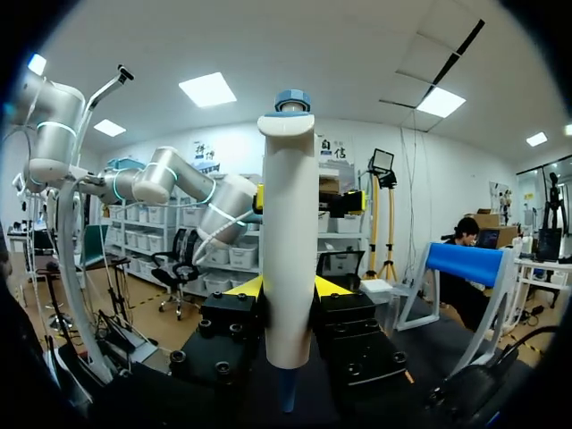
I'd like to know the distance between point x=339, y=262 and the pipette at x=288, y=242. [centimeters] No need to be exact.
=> Estimated: 200 centimeters.
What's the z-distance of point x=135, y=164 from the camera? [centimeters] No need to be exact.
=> I'd estimate 249 centimeters.
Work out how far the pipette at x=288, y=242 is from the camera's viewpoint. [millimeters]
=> It's 77 millimeters away.
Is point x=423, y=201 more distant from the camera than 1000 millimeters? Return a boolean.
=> True
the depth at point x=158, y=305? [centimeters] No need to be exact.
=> 163 centimeters.
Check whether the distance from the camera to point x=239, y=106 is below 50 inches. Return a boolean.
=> False
